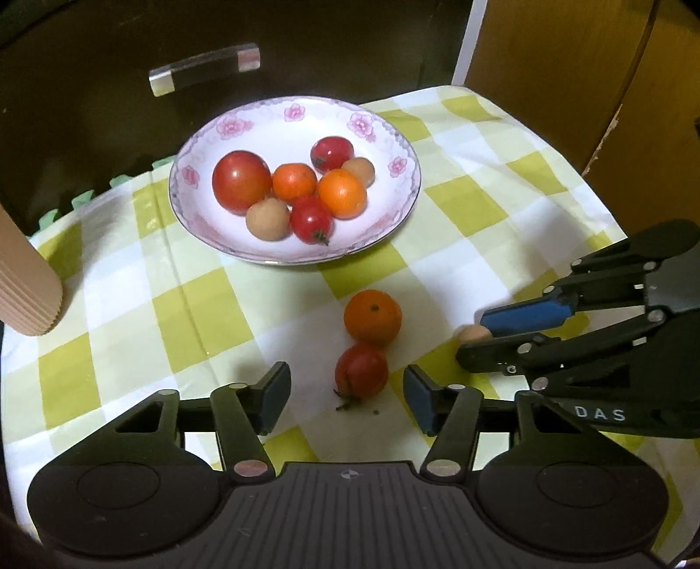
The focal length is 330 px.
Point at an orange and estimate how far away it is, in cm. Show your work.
Location: (372, 314)
Endpoints: (345, 308), (400, 326)
Size in pixels = sqrt((400 - 345)**2 + (326 - 308)**2) = 58 px
Actual size ~ 3.3 cm
Distance from the camera = focal length * actual size / size in pixels = 330 * 3.3 / 58 = 18.8 cm
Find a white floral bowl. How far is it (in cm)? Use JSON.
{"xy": [280, 129], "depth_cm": 26.6}
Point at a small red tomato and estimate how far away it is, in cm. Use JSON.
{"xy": [331, 152], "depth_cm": 23.1}
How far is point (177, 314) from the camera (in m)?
0.19
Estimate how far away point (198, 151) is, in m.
0.23
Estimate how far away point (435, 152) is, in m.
0.29
